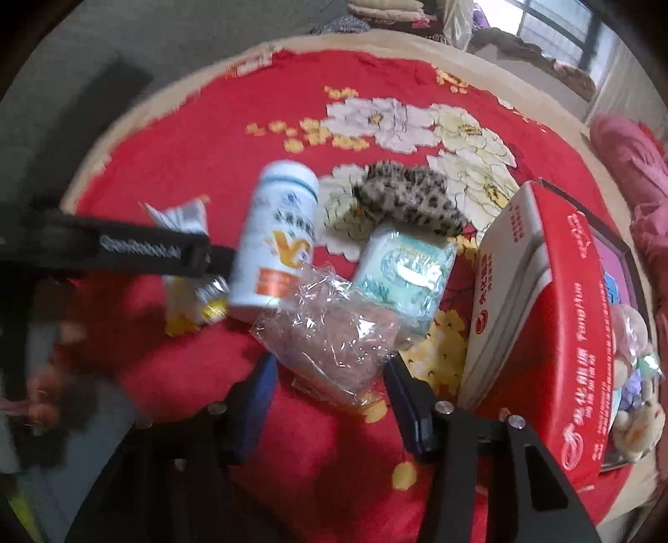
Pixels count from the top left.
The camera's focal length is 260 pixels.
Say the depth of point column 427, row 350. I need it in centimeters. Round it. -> 15
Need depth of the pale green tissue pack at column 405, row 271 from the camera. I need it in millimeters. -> 152
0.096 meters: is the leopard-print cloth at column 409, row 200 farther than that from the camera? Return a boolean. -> True
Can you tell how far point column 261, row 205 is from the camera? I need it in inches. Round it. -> 6
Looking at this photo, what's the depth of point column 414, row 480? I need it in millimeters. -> 111
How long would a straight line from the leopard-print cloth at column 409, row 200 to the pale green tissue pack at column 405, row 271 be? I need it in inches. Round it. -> 2
